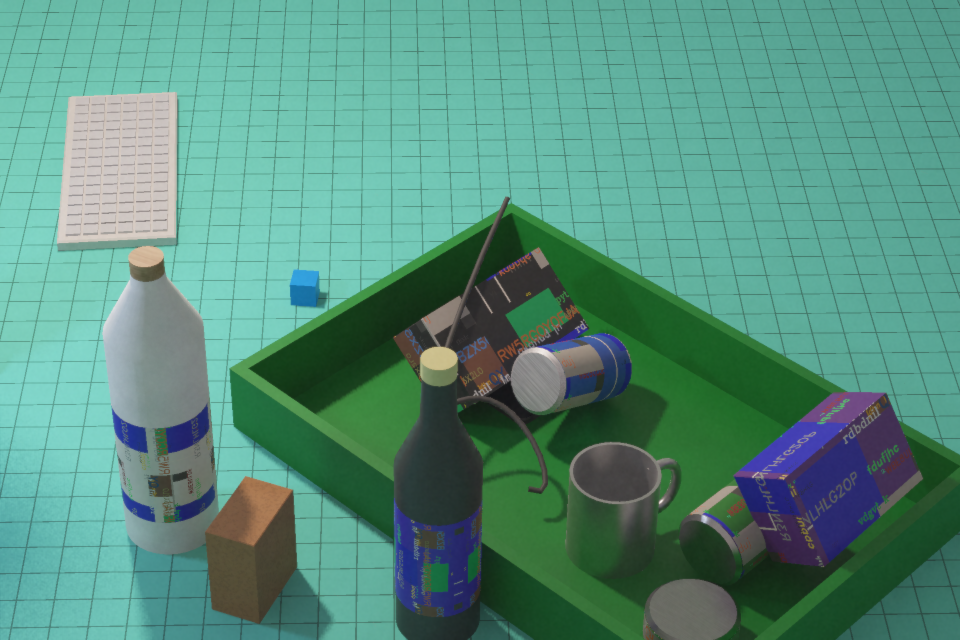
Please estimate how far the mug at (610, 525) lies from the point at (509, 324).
0.29 meters.

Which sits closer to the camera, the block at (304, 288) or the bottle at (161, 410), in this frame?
The bottle.

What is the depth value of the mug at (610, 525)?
1.90 meters.

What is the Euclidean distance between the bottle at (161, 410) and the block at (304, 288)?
0.42 meters.

